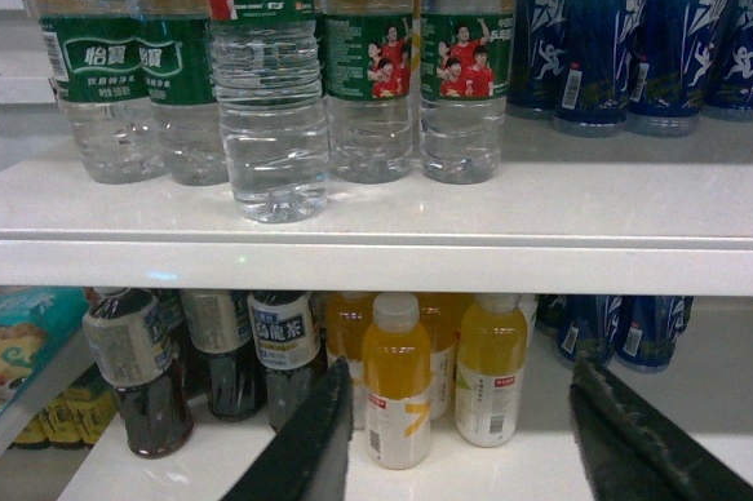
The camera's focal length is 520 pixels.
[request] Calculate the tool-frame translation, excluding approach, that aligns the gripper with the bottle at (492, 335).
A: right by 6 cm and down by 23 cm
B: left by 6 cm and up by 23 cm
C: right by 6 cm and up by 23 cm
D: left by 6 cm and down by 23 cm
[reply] A
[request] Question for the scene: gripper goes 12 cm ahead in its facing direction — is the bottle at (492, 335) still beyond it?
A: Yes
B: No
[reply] A
